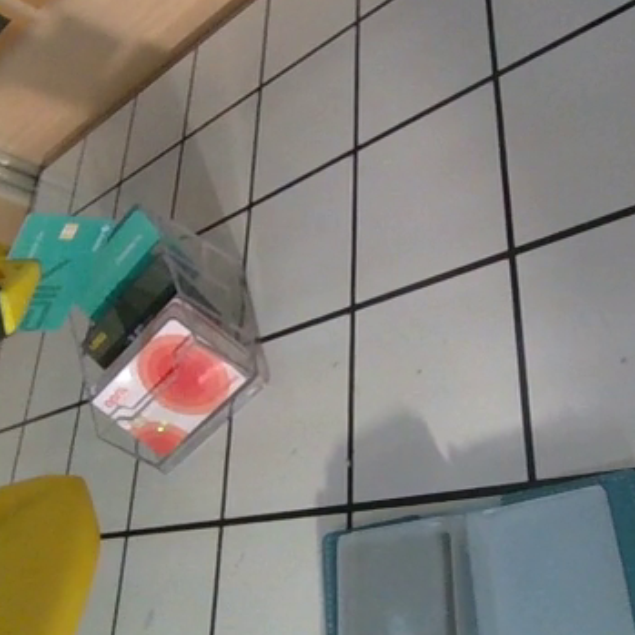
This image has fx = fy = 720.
- How far forward of the tool tip is the box at [171, 350], along the tool axis?
- 26.5 centimetres
- Forward distance along the tool axis, fingertips to the teal card at [62, 251]?
- 29.4 centimetres
- What lateral correction lines the TCP up with the box at [171, 350]?
- left 13.0 centimetres
- What direction, left or right, puts the gripper in line with the teal card at [62, 251]?
- left
